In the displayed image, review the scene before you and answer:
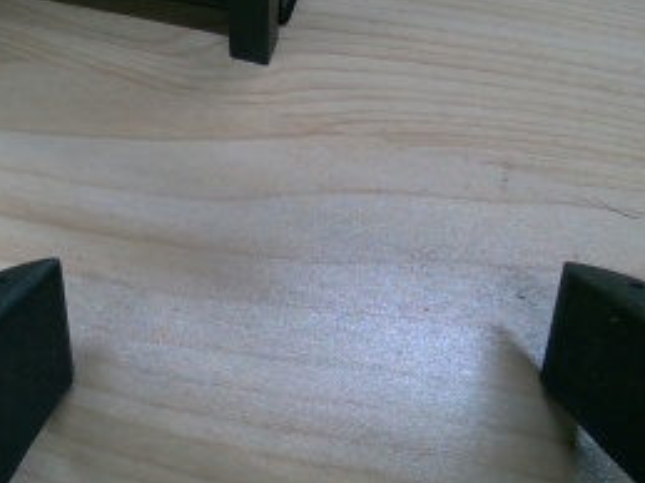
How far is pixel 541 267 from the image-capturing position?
0.501 ft

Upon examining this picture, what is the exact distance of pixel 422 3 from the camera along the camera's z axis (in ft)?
0.628

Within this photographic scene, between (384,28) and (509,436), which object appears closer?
(509,436)

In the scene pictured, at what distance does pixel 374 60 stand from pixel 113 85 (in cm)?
8.6

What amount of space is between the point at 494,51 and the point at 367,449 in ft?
0.432

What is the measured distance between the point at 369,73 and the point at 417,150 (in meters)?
0.032

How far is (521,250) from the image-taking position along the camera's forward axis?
0.507 feet

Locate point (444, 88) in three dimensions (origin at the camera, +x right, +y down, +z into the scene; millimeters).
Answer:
(38, -48, 177)

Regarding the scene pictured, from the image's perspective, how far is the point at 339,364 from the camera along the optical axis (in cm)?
13.9

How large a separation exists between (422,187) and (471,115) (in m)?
0.031

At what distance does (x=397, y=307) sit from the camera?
146 mm

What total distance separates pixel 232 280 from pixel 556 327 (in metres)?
0.080

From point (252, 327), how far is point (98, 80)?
0.325 feet

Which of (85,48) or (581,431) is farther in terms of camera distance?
(85,48)

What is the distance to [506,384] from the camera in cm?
13.9

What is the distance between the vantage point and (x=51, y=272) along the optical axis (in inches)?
3.39

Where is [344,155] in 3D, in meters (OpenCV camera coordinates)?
(0.006, -0.026, 0.164)

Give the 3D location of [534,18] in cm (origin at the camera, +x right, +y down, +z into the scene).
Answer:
(7.0, -7.5, 19.1)

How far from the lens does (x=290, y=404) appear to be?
0.439 ft

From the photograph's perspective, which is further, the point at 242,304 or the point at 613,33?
the point at 613,33

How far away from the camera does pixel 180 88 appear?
172 millimetres
